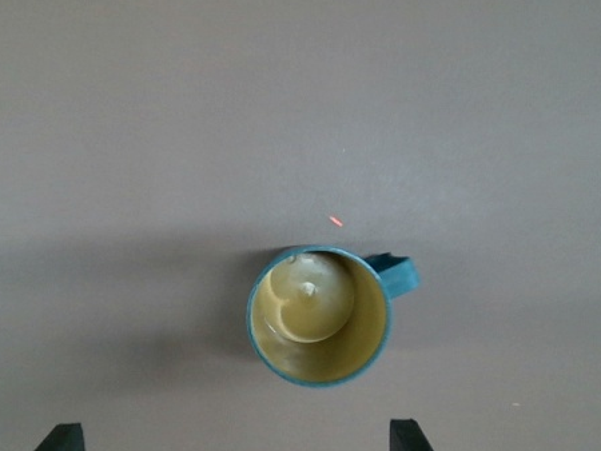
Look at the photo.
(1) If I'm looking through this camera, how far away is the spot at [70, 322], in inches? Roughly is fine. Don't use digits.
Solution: fifteen inches
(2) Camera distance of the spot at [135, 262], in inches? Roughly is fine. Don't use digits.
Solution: fifteen inches
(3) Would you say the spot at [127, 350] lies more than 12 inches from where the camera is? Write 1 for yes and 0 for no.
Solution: 1
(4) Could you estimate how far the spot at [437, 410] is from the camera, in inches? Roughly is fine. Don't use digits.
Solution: fifteen inches
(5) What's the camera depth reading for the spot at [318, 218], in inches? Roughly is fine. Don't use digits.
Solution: fifteen inches
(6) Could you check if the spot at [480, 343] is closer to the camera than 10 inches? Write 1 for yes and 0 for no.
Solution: 0
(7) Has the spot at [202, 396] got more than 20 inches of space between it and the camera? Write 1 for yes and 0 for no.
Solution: 0
